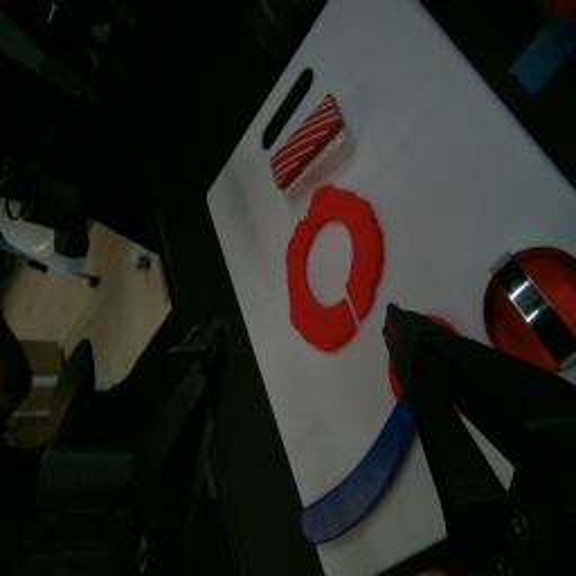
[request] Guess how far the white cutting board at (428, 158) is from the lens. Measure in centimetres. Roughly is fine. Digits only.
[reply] 29
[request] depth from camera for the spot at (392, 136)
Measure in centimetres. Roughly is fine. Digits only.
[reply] 31
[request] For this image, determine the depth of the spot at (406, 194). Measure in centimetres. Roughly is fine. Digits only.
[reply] 30
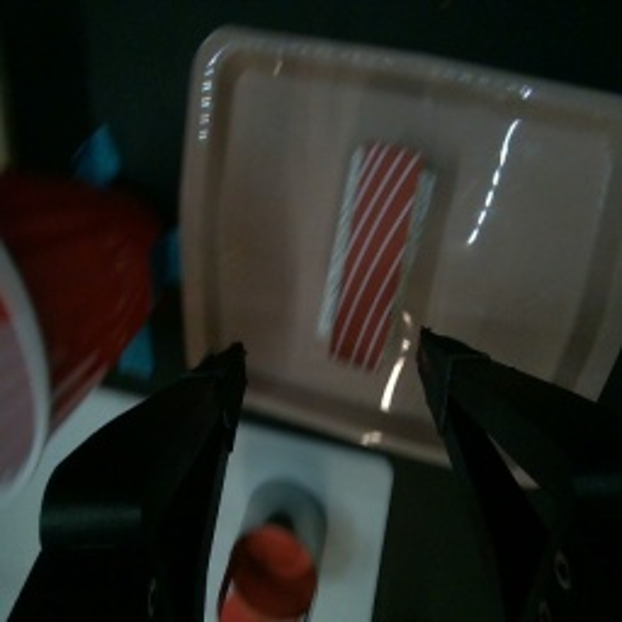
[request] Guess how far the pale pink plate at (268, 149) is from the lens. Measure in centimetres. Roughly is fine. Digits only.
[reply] 20
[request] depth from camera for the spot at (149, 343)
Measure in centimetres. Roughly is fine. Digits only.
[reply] 24
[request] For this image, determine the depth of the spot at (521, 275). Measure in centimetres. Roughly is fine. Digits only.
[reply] 19
